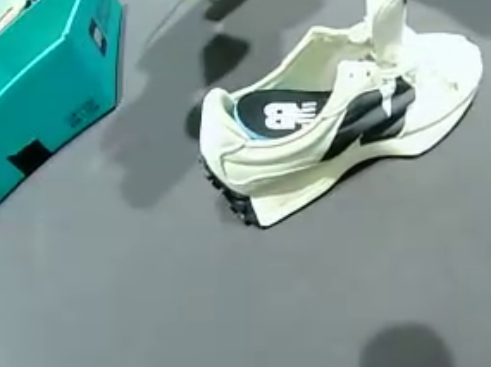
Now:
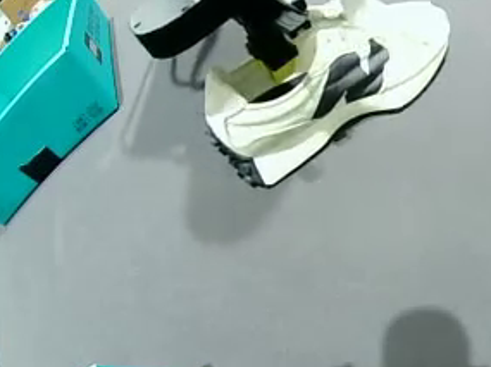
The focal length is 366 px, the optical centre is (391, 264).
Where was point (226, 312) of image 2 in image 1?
[205, 357]
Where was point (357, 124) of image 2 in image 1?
[370, 167]
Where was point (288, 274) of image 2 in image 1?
[275, 326]
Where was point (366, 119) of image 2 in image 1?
[380, 162]
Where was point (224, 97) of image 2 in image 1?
[225, 127]
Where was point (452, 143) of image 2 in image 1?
[469, 198]
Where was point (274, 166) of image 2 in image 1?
[272, 208]
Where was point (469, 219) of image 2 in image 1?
[479, 287]
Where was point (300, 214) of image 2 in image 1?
[295, 260]
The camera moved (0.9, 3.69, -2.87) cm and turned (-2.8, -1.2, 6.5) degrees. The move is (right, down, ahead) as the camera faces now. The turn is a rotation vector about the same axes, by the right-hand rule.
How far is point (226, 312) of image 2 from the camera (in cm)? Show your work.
Match in image 1: (205, 357)
Lens distortion: too large to triangulate
Depth by eye ≈ 30.4 cm
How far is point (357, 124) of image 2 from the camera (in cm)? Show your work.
Match in image 1: (370, 167)
Lens distortion: too large to triangulate
Depth by eye ≈ 35.5 cm
